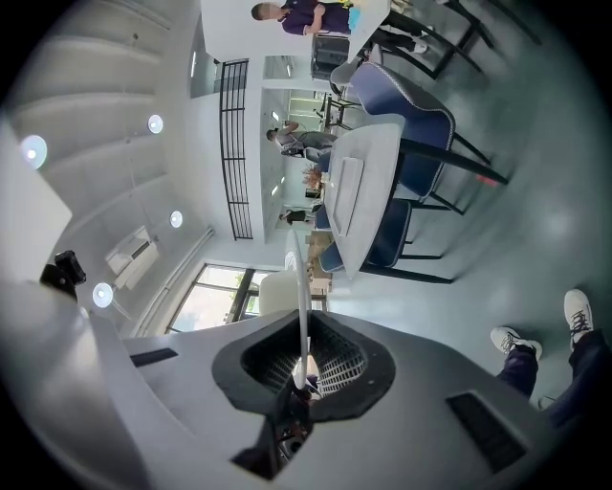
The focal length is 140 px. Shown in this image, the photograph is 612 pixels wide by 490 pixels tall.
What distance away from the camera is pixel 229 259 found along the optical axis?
479.4 cm

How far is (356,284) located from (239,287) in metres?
3.59

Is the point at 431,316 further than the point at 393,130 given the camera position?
Yes

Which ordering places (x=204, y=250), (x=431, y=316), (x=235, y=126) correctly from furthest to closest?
(x=204, y=250)
(x=235, y=126)
(x=431, y=316)

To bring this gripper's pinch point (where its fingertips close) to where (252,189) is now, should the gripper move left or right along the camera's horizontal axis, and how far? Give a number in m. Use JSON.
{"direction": "left", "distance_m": 1.859}

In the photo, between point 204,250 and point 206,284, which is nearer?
point 206,284

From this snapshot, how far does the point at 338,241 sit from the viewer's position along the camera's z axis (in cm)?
86.9

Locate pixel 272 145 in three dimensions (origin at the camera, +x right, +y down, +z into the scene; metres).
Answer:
(-1.307, -3.411, 4.603)

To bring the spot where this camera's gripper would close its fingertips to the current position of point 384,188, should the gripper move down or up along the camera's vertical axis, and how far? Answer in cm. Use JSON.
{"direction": "up", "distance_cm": 21.1}

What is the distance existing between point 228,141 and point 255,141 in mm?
896

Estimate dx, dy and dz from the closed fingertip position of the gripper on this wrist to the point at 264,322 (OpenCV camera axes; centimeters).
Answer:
(-2.1, -0.2, -2.5)

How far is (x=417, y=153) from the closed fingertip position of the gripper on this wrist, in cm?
54.7

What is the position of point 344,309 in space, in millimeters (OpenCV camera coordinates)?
(725, 1377, 2671)

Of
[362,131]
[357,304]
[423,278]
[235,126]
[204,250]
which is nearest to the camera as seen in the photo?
[362,131]

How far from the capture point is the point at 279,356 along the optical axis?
0.236 ft

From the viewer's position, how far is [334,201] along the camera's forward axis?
41.16 inches

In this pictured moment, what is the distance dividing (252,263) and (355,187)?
4863 millimetres

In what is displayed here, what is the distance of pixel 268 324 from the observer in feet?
0.26

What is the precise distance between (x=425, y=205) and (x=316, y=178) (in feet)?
2.98

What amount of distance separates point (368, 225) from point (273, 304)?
1.528 feet

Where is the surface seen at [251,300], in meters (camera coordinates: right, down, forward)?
(-1.696, 1.795, 3.937)

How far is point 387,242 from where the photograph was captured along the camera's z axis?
2.646 ft

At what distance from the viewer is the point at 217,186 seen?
432.7 cm

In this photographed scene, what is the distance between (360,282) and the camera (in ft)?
7.03

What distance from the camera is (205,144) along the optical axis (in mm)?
3465

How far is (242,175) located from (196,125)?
223.3 centimetres

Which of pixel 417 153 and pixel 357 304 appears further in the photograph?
pixel 357 304
